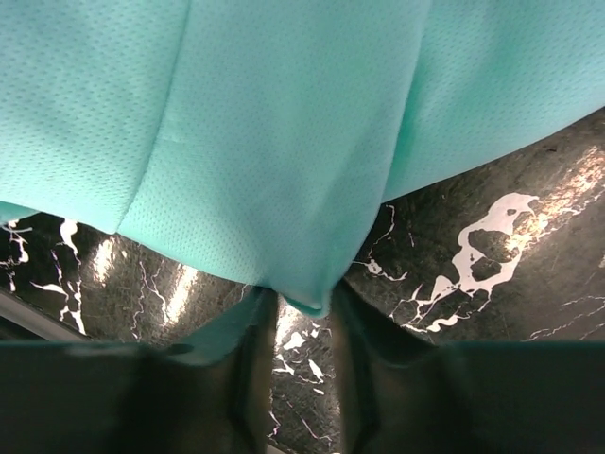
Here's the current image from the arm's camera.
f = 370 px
Input: I want to know how far pixel [246, 308] is from the camera. Answer in a sentence.
Output: From where the picture was taken, pixel [246, 308] is about 0.101 m away.
Input: whats closer to the camera pixel [570, 206] or pixel [514, 139]
Answer in a sentence.
Output: Between pixel [570, 206] and pixel [514, 139], the one closer to the camera is pixel [514, 139].
Input: the depth at pixel [78, 108]? Answer in a sentence.
Output: From the viewpoint of this photo, pixel [78, 108] is 0.083 m away.
Input: I want to know how far pixel [305, 430] is from the camera. Answer in a sentence.
Output: The camera's distance to pixel [305, 430] comes out to 0.215 m.
Input: How much distance separates the camera from pixel [104, 311]? Answer in a sentence.
Output: The depth at pixel [104, 311] is 0.208 m.
Input: If I'm looking through this camera, how far away is pixel [69, 162]? Answer in a sentence.
Output: From the lens, pixel [69, 162] is about 0.090 m away.
Input: Based on this photo, what's the distance between pixel [514, 139] and pixel [305, 430]? Answer in a sentence.
Output: The vector from pixel [514, 139] to pixel [305, 430] has a length of 0.192 m.
Input: How far are pixel [246, 308] and pixel [104, 311] from each other? Answer in a sentence.
Output: The direct distance between pixel [246, 308] and pixel [104, 311] works out to 0.147 m.
